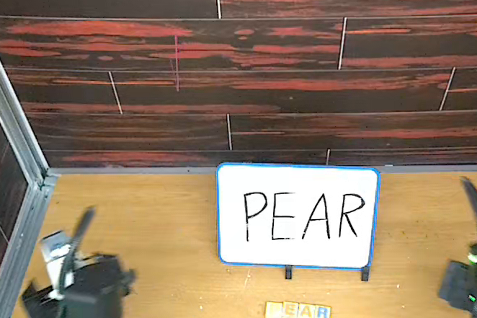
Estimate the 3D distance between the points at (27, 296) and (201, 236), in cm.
43.7
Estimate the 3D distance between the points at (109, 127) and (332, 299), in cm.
60.3
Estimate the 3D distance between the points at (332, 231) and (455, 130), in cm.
40.3
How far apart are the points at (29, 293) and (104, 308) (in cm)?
16.5
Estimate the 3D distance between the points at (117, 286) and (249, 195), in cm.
39.9
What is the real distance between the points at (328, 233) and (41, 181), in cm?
69.5
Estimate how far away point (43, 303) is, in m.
0.697
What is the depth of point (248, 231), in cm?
100.3
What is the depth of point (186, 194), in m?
1.171
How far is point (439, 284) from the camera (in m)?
0.856
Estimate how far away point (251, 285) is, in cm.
103.2
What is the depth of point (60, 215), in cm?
115.7
